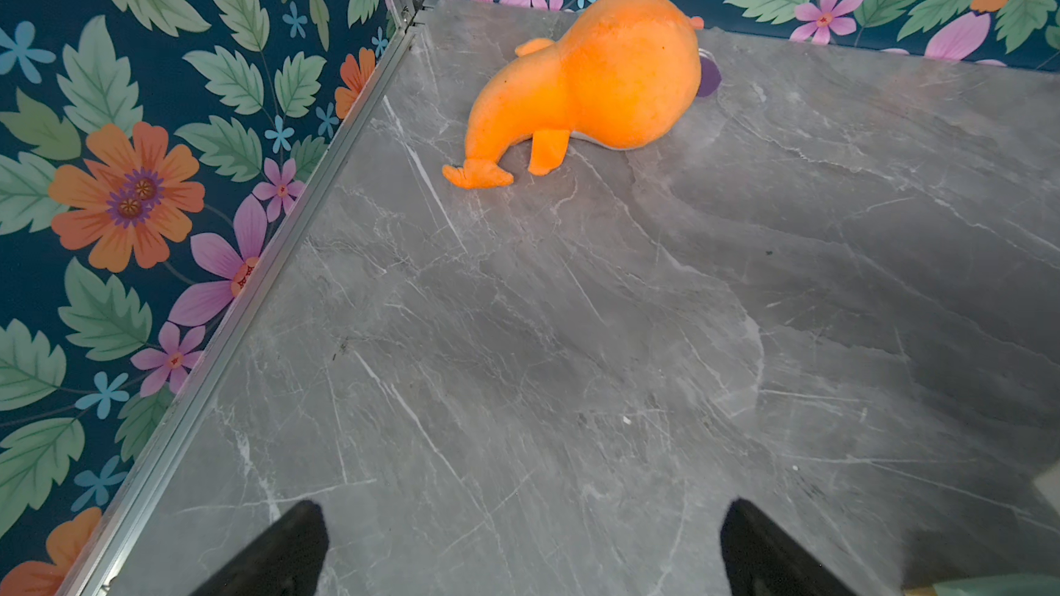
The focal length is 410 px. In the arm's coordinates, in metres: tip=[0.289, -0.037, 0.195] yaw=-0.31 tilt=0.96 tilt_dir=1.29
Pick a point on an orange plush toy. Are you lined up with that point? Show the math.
Orange plush toy: at (604, 86)
Spot straight below the gripper: (543, 522)
Gap right in the image ≈ 0.053 m
Gap up in the image ≈ 0.275 m
Image right, in the arm's axes = (cos(yaw), sin(yaw)) = (cos(-0.31), sin(-0.31)) = (0.952, -0.305)
Image up, in the arm's axes = (-sin(yaw), cos(yaw)) = (0.305, 0.952)
Move = gap right × image right + gap up × image up = 0.053 × (0.952, -0.305) + 0.275 × (0.305, 0.952) = (0.134, 0.246) m
Goal = tip + move = (0.289, -0.037) + (0.134, 0.246) = (0.423, 0.209) m
Distance to move = √(0.134² + 0.246²) = 0.280 m
Lined up (within 0.02 m)? 0.280 ≥ 0.02, so no
